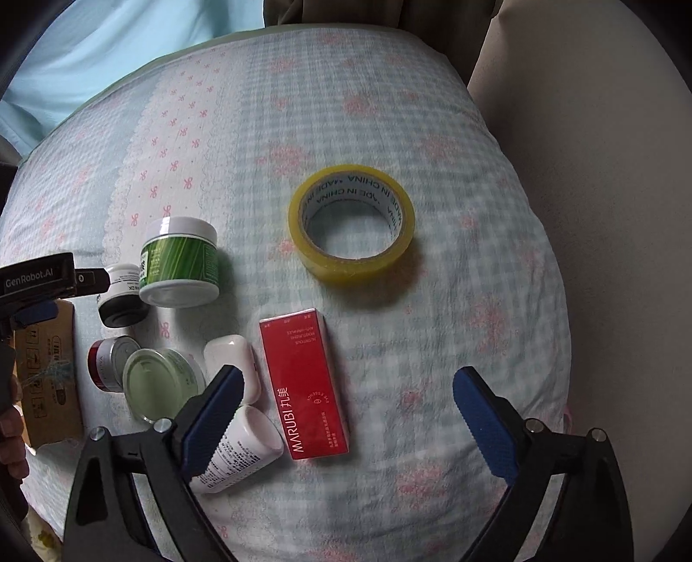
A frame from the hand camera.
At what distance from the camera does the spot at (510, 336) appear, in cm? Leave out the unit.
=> 21.5
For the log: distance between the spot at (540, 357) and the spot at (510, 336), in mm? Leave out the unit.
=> 50
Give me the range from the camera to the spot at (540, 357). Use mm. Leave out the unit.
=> 213
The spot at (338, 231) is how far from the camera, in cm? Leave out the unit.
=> 22.6
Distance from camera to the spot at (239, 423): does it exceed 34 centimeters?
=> No.
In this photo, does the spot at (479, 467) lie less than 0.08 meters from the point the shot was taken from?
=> No.
